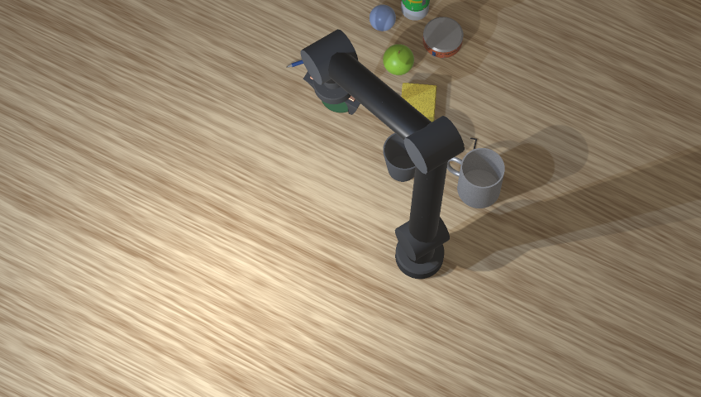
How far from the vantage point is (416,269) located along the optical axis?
168.04 inches

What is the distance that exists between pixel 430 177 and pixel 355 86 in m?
0.22

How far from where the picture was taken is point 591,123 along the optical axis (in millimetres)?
4443

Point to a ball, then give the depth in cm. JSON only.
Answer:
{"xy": [382, 17], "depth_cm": 447.2}

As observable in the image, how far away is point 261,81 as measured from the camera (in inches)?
175.85

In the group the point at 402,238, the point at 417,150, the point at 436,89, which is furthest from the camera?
the point at 436,89

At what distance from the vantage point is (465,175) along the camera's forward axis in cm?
438.6

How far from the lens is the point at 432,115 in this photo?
440.7 cm

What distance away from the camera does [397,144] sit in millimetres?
4361

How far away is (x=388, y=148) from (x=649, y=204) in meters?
0.55

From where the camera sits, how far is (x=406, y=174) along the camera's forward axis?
433.2cm

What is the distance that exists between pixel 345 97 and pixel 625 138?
67.6 cm

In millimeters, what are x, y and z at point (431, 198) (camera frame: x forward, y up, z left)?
(3967, -1, -153)

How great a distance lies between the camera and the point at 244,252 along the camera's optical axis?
4.31m

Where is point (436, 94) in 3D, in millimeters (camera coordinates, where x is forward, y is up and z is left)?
(4428, 217, -179)

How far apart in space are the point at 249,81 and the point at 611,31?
783 mm

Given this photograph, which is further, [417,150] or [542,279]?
[542,279]

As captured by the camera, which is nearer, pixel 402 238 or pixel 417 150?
pixel 417 150
